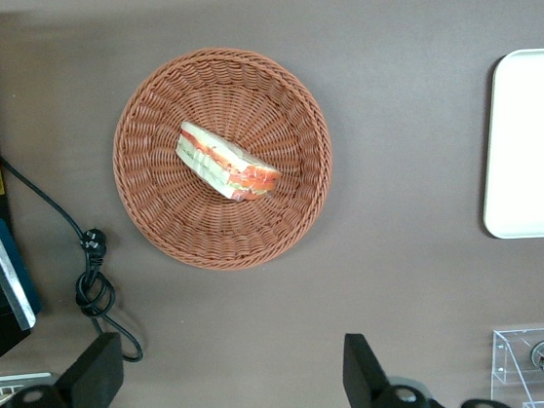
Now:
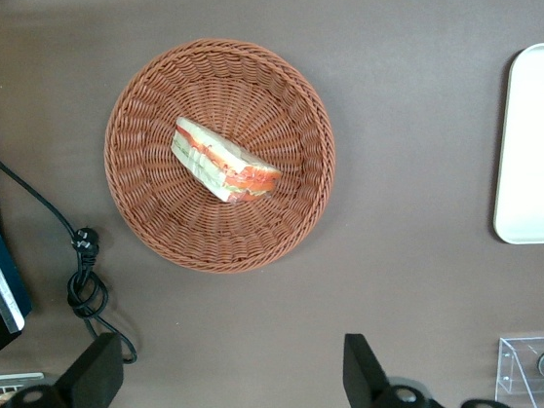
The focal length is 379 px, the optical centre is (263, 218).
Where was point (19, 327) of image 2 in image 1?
[31, 324]
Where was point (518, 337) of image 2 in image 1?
[511, 329]
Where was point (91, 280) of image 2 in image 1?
[98, 280]
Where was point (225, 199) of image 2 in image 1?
[229, 196]
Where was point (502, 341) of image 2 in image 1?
[496, 333]
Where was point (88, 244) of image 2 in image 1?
[96, 245]
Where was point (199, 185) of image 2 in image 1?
[203, 186]
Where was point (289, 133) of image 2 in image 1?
[287, 136]
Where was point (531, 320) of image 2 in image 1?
[523, 313]
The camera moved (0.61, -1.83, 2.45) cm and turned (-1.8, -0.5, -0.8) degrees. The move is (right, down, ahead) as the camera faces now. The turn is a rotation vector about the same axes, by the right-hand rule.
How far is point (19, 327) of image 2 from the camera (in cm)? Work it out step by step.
Same point in image 1: (31, 324)
Lens distortion: small
Without the rotation = (31, 324) rotated by (1.8, 0.5, 0.8) degrees = (36, 308)
Shift in y = 308 - 327 = -19 px
Pixels from centre = 308 - 218 = 90 px
Depth = (focal length × move down - pixels from centre × move ahead) / shift = (379 × (-1.83) - 90 × 2.45) / (-19) = (-693.57 - 220.5) / (-19) = -914.07 / (-19) = 48.1 cm
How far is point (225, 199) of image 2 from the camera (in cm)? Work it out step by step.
Same point in image 1: (229, 196)
Lens distortion: small
Without the rotation = (229, 196) rotated by (1.8, 0.5, 0.8) degrees = (233, 184)
Shift in y = 184 - 199 = -15 px
Pixels from centre = 184 - 218 = -34 px
Depth = (focal length × move down - pixels from centre × move ahead) / shift = (379 × (-1.83) - (-34) × 2.45) / (-15) = (-693.57 - (-83.3)) / (-15) = -610.27 / (-15) = 40.7 cm
